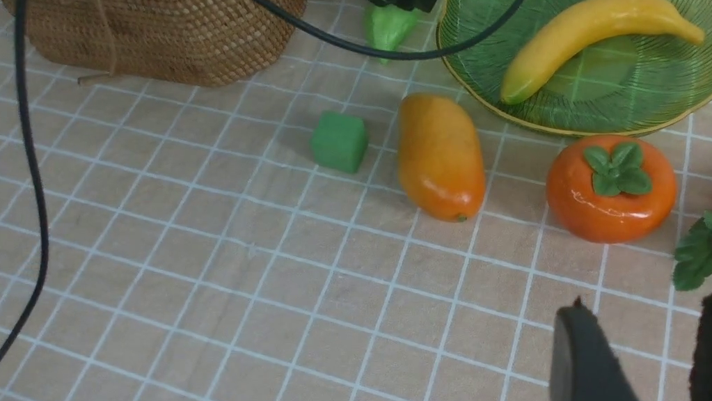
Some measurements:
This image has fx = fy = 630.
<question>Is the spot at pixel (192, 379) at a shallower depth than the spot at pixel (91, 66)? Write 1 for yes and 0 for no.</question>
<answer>1</answer>
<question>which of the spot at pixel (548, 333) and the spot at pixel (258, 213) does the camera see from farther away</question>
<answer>The spot at pixel (258, 213).</answer>
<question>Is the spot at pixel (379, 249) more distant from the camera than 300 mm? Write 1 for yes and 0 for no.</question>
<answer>1</answer>
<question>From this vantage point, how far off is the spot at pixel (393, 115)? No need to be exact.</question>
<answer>Approximately 558 mm.</answer>
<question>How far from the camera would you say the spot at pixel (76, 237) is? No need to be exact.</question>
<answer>Approximately 535 mm.</answer>
